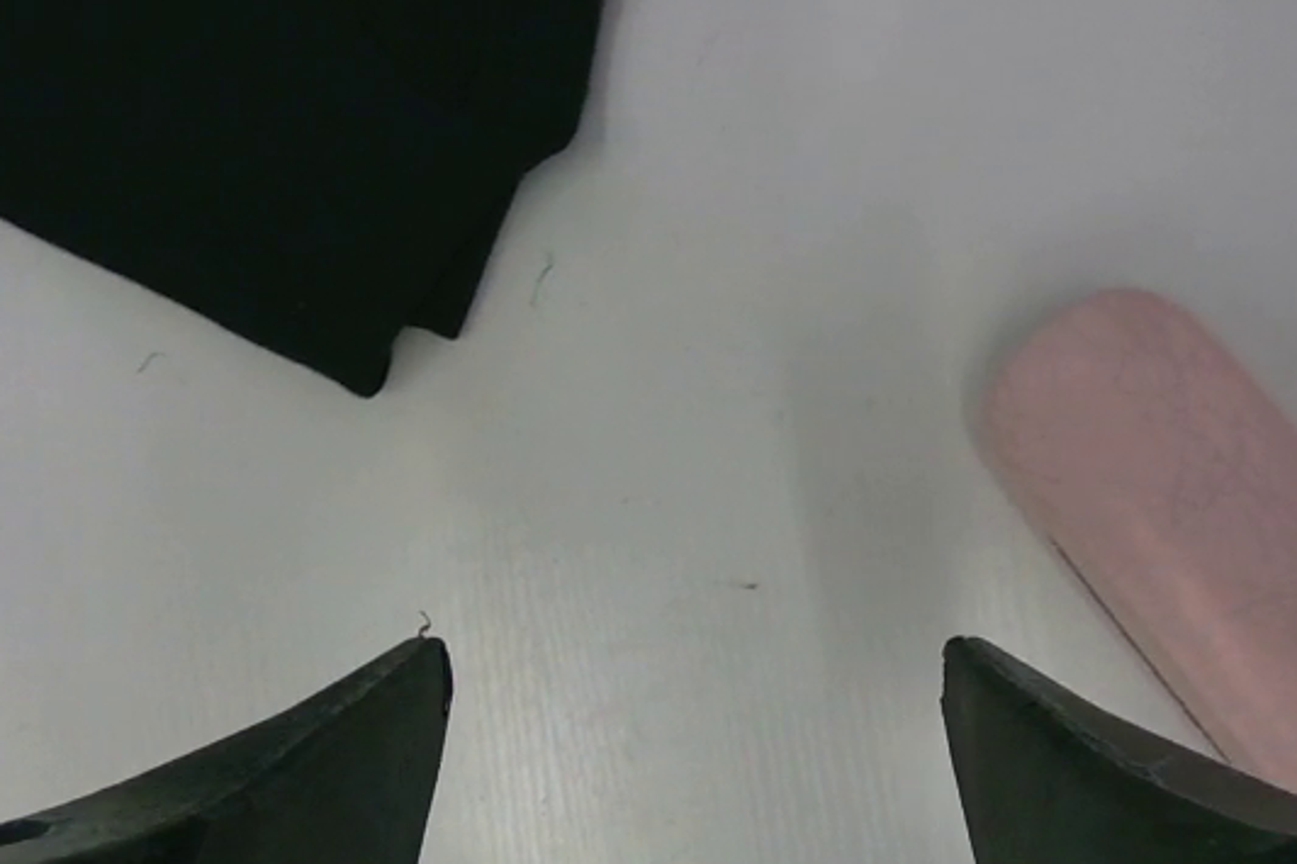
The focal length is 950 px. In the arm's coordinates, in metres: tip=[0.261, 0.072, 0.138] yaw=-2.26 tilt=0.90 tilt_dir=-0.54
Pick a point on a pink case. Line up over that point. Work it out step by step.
Pink case: pixel (1227, 551)
Spot straight below the gripper: (777, 604)
Gap right in the picture ≈ 0.110 m
Gap up in the picture ≈ 0.016 m
Picture right, in the arm's axes = (cos(yaw), sin(yaw)) = (cos(-2.26), sin(-2.26)) = (-0.636, -0.772)
Picture up, in the arm's axes = (-sin(yaw), cos(yaw)) = (0.772, -0.636)
Move = gap right · picture right + gap up · picture up = 0.110 · (-0.636, -0.772) + 0.016 · (0.772, -0.636) = (-0.058, -0.095) m
Goal = tip + move = (0.261, 0.072) + (-0.058, -0.095) = (0.203, -0.023) m
Length of the move = √((-0.058)² + (-0.095)²) = 0.111 m
Lined up before moving (within 0.02 m)? 0.111 ≥ 0.02, so no
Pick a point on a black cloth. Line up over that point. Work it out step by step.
Black cloth: pixel (293, 144)
Spot straight below the gripper: (777, 604)
Gap right in the picture ≈ -0.140 m
Gap up in the picture ≈ 0.134 m
Picture right, in the arm's axes = (cos(yaw), sin(yaw)) = (cos(-2.26), sin(-2.26)) = (-0.636, -0.772)
Picture up, in the arm's axes = (-sin(yaw), cos(yaw)) = (0.772, -0.636)
Move = gap right · picture right + gap up · picture up = -0.140 · (-0.636, -0.772) + 0.134 · (0.772, -0.636) = (0.192, 0.023) m
Goal = tip + move = (0.261, 0.072) + (0.192, 0.023) = (0.453, 0.095) m
Length of the move = √(0.192² + 0.023²) = 0.193 m
Lined up before moving (within 0.02 m)? 0.193 ≥ 0.02, so no
